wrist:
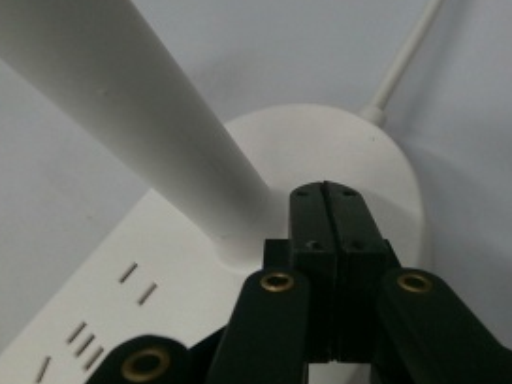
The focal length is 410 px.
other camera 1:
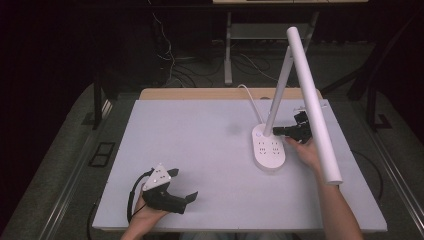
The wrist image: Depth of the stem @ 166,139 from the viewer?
8.1 cm
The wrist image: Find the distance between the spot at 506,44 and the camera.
15.9 cm
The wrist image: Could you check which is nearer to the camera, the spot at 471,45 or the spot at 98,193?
the spot at 471,45
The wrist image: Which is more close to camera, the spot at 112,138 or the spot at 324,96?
the spot at 112,138
